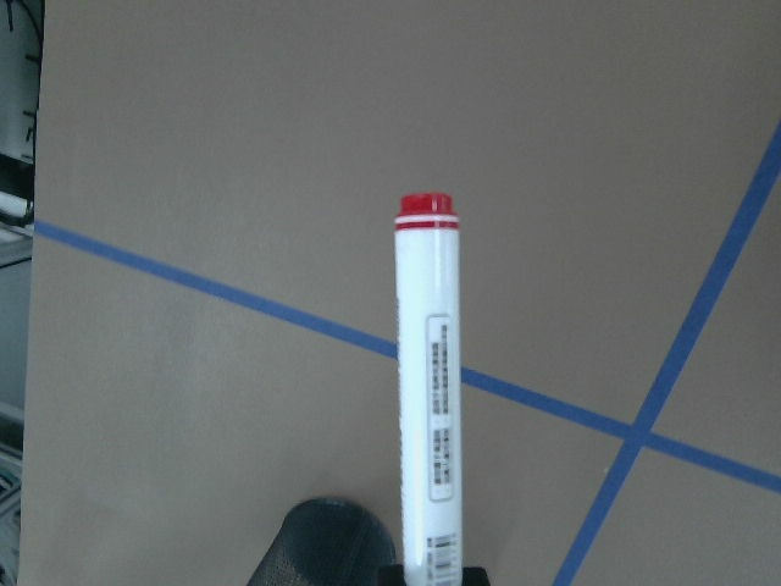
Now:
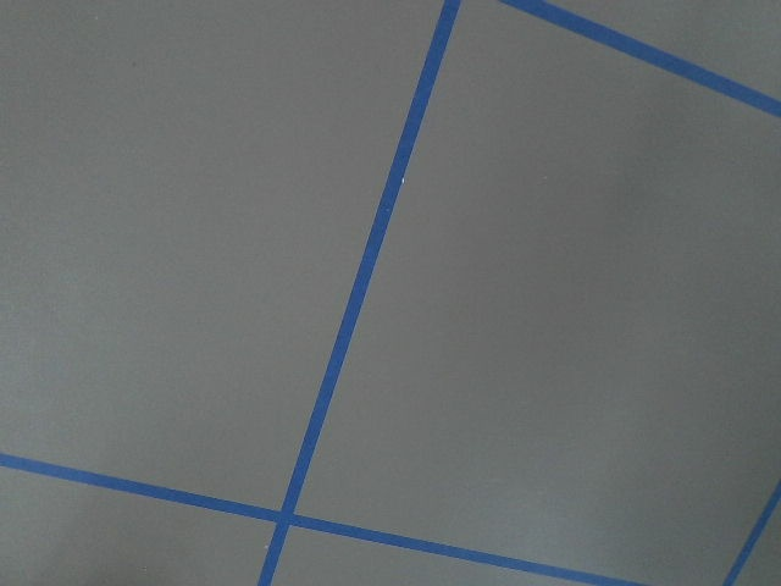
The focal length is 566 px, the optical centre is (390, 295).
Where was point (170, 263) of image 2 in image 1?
[528, 61]
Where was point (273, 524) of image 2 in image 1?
[622, 441]
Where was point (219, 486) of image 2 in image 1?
[552, 381]
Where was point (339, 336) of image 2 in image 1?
[763, 171]
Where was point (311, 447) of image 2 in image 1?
[691, 340]
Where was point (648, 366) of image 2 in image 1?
out of view
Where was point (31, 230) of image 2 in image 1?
[361, 24]
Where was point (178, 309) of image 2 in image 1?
[531, 129]
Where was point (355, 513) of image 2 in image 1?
[742, 444]
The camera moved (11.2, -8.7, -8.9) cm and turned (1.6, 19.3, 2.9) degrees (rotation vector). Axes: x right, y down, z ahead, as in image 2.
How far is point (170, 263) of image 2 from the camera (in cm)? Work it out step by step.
In image 1: (528, 61)
Lens distortion: small
Without the rotation = (528, 61) rotated by (-1.6, -19.3, -2.9) degrees = (323, 82)
Shift in y = 82 − 263 = -181 px
Pixels from centre = 82 − 295 = -213 px
Depth = (focal length × move down − pixels from centre × move ahead) ÷ shift = (566 × (-8.7) − (-213) × (-8.9)) ÷ (-181) = (-4924.2 − 1895.7) ÷ (-181) = -6819.9 ÷ (-181) = 37.7 cm
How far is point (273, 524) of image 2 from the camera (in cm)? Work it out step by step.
In image 1: (622, 441)
Lens distortion: small
Without the rotation = (622, 441) rotated by (-1.6, -19.3, -2.9) degrees = (427, 440)
Shift in x = 427 − 273 = 154 px
Pixels from centre = 427 − 390 = 37 px
Depth = (focal length × move right − pixels from centre × move ahead) ÷ shift = (566 × 11.2 − 37 × (-8.9)) ÷ 154 = (6339.2 − (-329.3)) ÷ 154 = 6668.5 ÷ 154 = 43.3 cm
